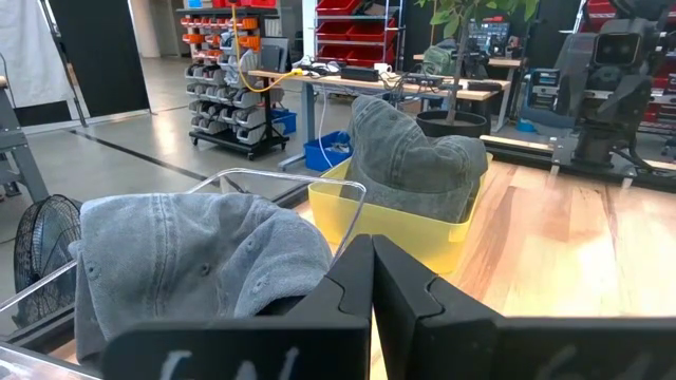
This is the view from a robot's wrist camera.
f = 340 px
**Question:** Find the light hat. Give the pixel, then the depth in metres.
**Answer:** (190, 253), 0.21 m

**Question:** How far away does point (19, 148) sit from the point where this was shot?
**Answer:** 2.02 m

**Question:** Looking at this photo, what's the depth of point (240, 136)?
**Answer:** 3.28 m

